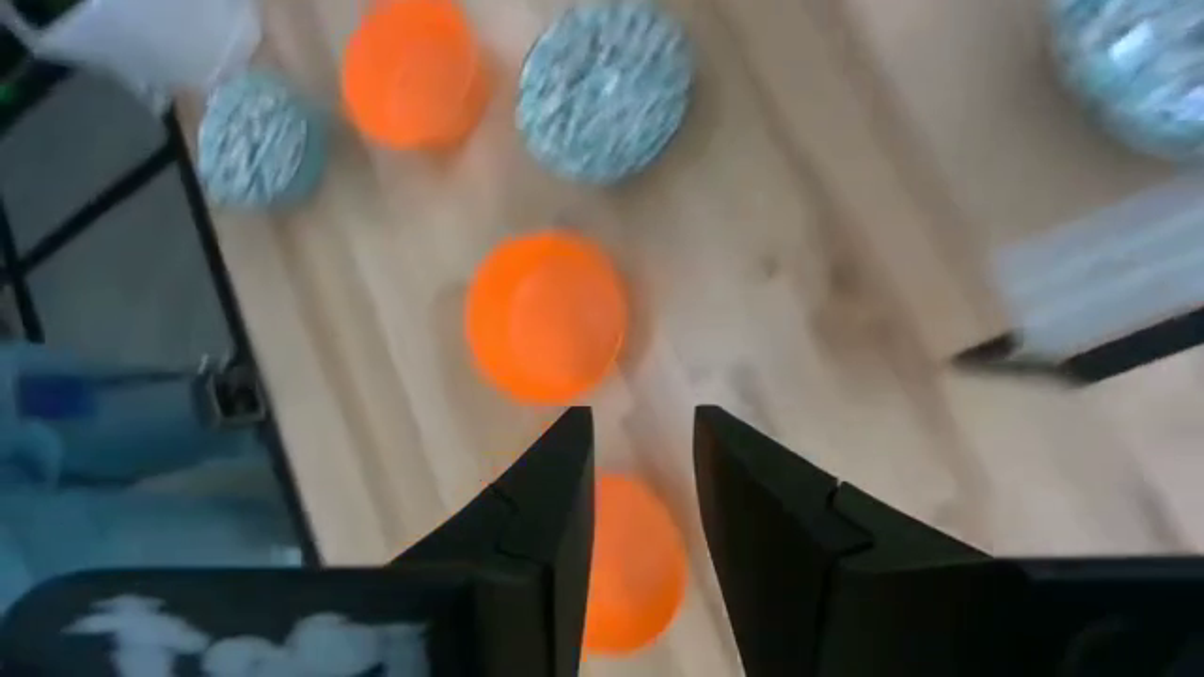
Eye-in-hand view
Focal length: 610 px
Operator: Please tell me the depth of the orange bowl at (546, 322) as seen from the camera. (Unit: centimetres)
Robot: 45.6cm.
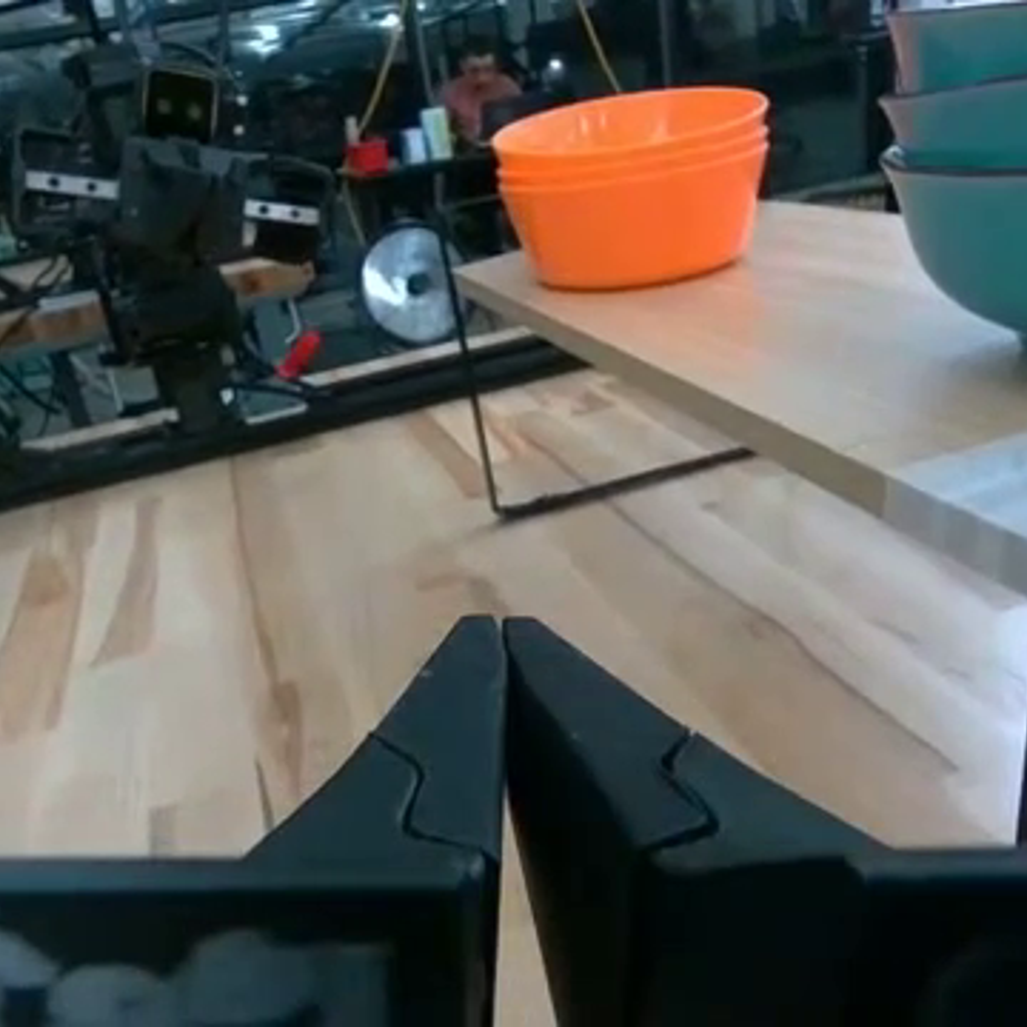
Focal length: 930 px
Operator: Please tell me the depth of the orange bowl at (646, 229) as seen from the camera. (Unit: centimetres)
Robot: 37.9cm.
